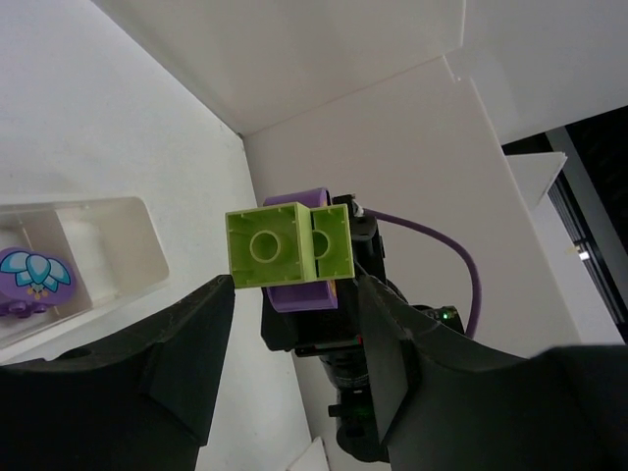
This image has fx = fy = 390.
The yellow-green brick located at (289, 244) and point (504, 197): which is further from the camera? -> point (504, 197)
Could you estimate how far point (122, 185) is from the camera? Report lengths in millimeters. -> roughly 453 mm
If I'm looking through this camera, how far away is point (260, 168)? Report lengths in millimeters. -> roughly 948 mm
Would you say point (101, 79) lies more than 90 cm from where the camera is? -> no
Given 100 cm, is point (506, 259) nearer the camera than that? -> yes
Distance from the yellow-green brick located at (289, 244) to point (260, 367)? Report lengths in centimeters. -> roughly 53.9 cm
